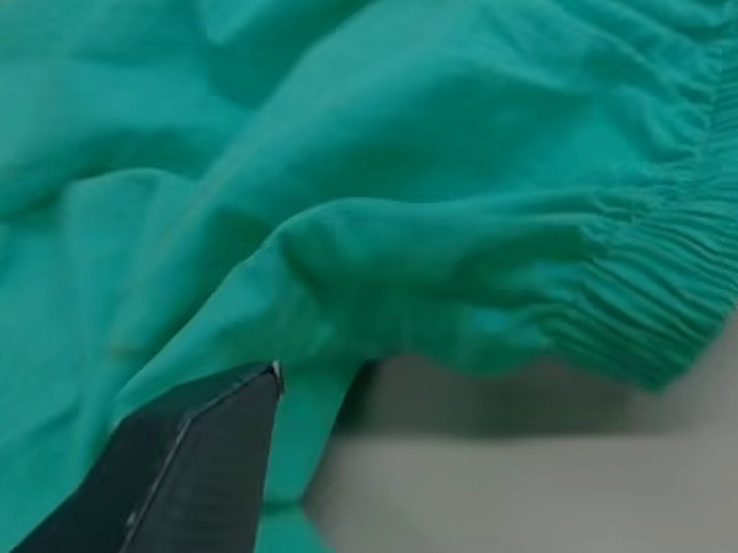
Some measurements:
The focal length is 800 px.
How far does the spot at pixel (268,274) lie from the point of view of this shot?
0.151 m
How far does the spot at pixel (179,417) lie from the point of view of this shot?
0.075 m
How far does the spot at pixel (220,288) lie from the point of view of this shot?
0.154 m
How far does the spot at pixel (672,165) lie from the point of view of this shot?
0.160 m
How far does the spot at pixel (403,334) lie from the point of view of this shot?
0.156 m
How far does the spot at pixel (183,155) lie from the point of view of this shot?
0.234 m
